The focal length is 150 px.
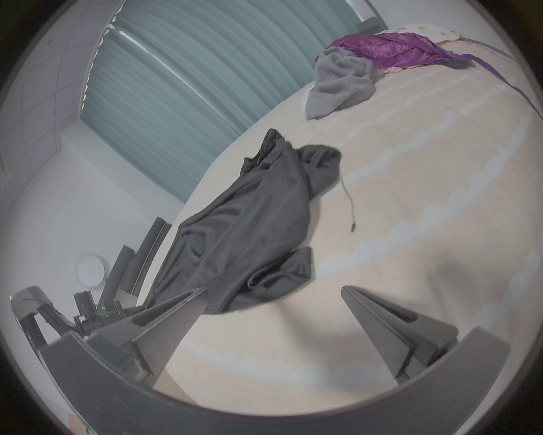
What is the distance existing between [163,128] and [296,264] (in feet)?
7.053

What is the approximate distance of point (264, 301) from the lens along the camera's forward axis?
0.122 metres

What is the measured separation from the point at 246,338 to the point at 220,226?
19.3 cm

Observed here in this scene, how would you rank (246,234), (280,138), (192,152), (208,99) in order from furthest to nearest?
(192,152), (208,99), (280,138), (246,234)

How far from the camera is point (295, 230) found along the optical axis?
5.35 inches

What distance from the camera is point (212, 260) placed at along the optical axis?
0.203m

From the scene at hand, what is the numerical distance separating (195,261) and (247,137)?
788 millimetres

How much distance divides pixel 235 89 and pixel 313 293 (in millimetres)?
1670

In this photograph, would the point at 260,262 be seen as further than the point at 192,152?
No

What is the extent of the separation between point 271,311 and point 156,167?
2543mm

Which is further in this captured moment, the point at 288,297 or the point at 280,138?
the point at 280,138

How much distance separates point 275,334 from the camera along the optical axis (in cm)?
10.0

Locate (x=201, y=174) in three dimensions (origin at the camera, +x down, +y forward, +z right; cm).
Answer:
(-61.1, 190.2, -97.9)

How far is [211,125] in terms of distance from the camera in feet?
4.549

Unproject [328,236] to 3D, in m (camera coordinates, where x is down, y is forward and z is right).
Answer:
(0.016, 0.122, 0.050)

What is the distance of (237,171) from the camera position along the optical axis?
43.5 cm

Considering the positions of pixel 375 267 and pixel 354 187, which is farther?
pixel 354 187

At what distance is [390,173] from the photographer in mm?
109

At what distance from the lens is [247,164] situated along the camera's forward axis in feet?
1.062

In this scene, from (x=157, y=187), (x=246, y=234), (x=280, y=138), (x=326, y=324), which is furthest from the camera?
(x=157, y=187)

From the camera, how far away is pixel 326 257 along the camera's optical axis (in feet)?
0.369

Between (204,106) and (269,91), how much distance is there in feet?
2.256

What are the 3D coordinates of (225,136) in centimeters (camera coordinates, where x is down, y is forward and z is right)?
(-92.0, 148.4, -51.9)
